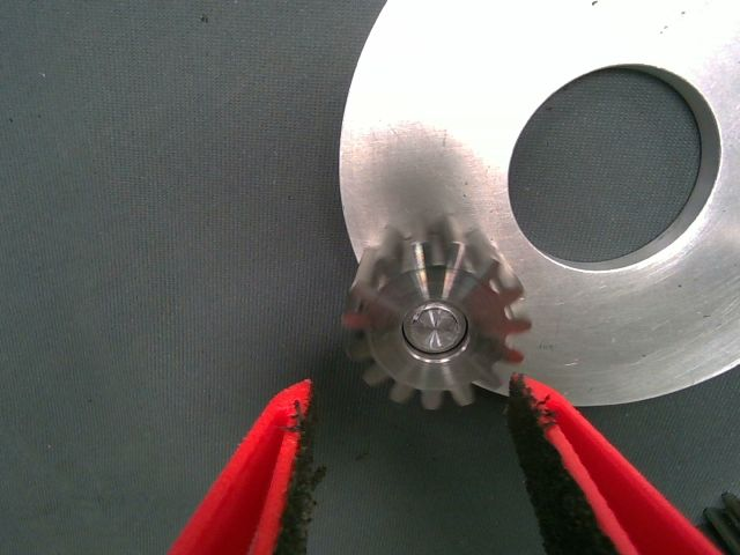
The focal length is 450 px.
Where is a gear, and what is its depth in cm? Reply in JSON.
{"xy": [428, 315], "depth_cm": 9.9}
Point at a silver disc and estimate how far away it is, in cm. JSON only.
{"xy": [636, 326], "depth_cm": 12.5}
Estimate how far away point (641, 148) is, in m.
0.114
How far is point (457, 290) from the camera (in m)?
0.097
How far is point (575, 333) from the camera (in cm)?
12.7
